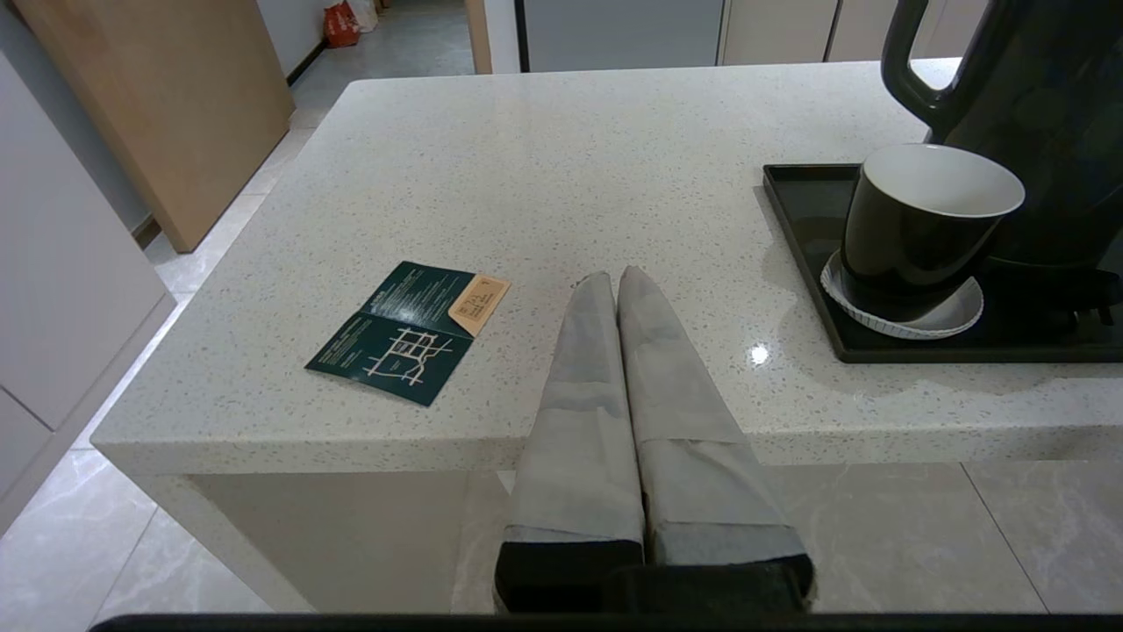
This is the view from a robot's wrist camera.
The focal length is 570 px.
The z-distance from the camera to the white saucer at column 957, row 312 is 39 cm.
Based on the photo, the length of the small black cup at column 937, row 194 is estimated at 12 cm.
